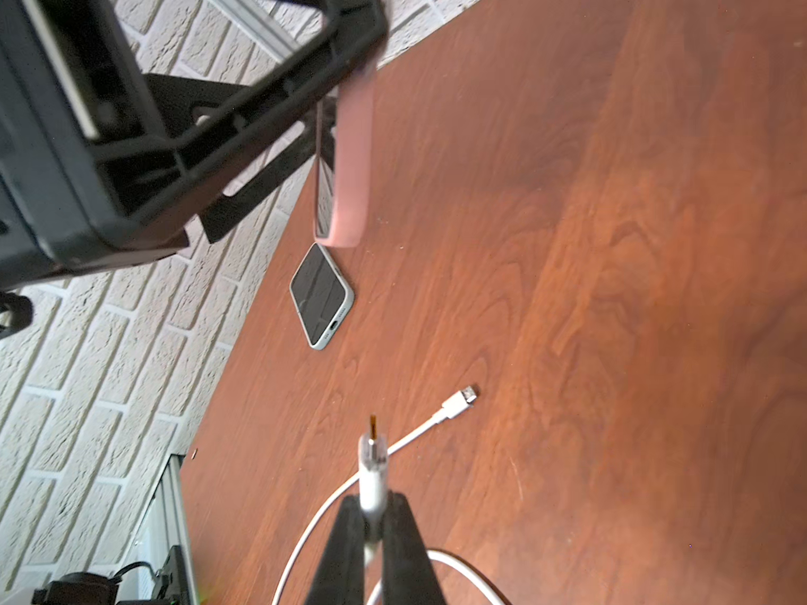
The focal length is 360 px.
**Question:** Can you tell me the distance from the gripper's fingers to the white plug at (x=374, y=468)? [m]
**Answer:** 0.020 m.

